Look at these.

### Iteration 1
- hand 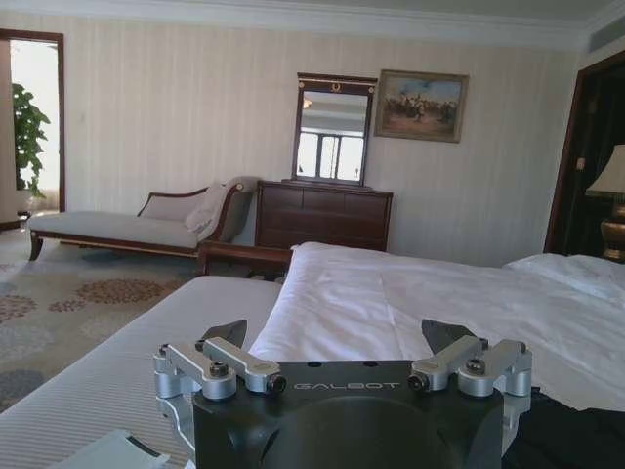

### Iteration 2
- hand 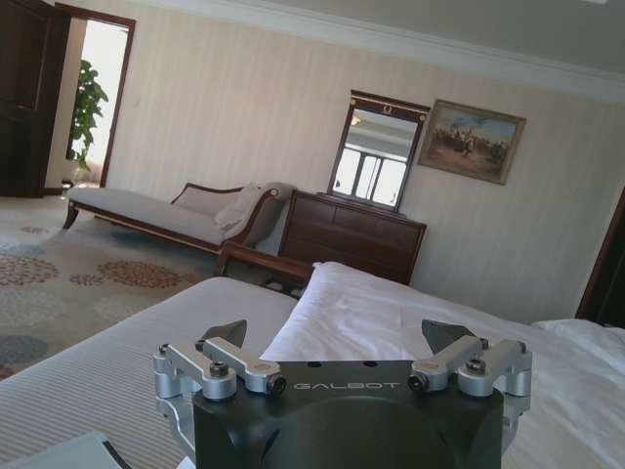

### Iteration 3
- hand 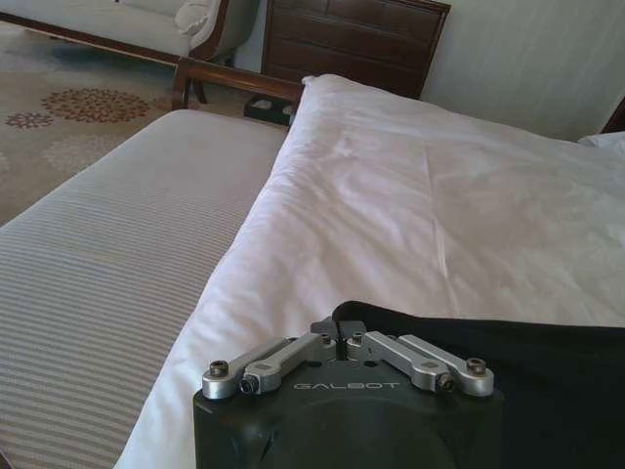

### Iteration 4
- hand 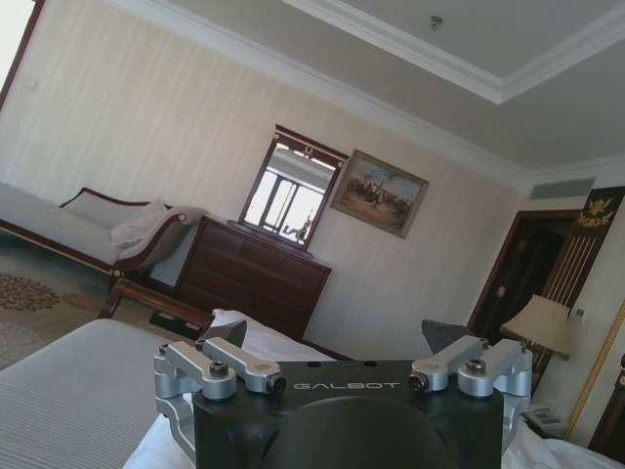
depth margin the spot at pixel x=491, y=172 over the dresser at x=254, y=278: 0.58 m
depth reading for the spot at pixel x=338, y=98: 3.66 m
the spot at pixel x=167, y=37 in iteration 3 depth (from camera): 2.51 m
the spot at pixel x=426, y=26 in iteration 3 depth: 2.47 m
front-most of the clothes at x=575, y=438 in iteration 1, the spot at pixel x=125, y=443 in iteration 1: The clothes at x=575, y=438 in iteration 1
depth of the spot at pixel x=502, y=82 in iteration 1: 3.51 m
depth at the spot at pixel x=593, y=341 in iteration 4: 2.42 m
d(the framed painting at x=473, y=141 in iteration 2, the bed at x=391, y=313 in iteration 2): 2.77 m
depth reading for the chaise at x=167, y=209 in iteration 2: 3.51 m
